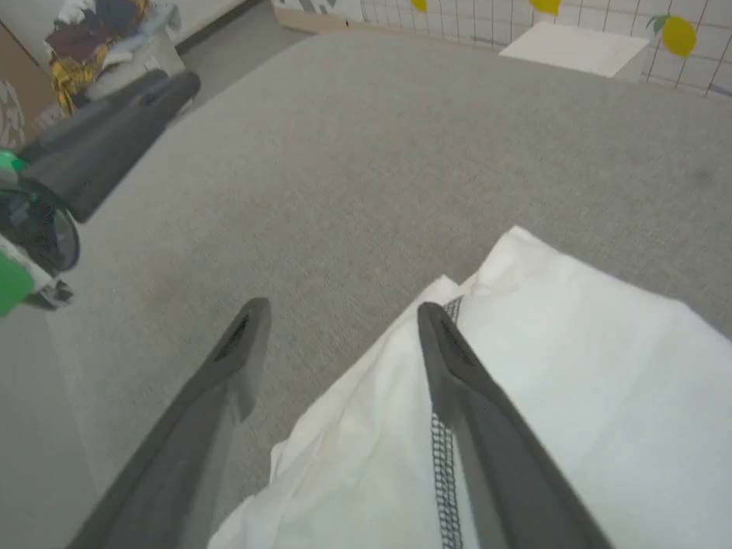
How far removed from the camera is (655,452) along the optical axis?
0.486ft

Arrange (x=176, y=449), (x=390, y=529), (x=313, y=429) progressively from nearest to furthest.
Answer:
(x=176, y=449) → (x=390, y=529) → (x=313, y=429)

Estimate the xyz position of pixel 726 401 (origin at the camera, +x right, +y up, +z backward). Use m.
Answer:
(0.136, -0.048, -0.151)

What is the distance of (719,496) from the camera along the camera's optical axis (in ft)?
0.449

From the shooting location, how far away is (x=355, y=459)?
6.59 inches

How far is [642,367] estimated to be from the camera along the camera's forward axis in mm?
164

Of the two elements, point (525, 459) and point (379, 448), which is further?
point (379, 448)

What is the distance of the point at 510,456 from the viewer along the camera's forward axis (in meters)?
0.068

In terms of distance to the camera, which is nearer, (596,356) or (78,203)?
(596,356)

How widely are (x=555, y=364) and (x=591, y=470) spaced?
4.1 cm

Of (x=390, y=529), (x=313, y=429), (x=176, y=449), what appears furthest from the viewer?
(x=313, y=429)

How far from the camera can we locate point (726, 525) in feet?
0.435

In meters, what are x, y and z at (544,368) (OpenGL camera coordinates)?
(0.076, -0.040, -0.171)

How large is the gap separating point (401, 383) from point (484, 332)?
44 millimetres

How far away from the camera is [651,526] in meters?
0.137

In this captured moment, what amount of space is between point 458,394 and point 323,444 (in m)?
0.113

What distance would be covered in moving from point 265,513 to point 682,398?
17.6 centimetres

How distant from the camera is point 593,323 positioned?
0.176 m

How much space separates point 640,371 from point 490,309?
0.202 ft

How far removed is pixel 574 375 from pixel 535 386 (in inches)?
0.63

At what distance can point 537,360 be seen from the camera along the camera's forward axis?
0.568 feet

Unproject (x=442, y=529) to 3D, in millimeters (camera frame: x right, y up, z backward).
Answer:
(28, -94, -143)
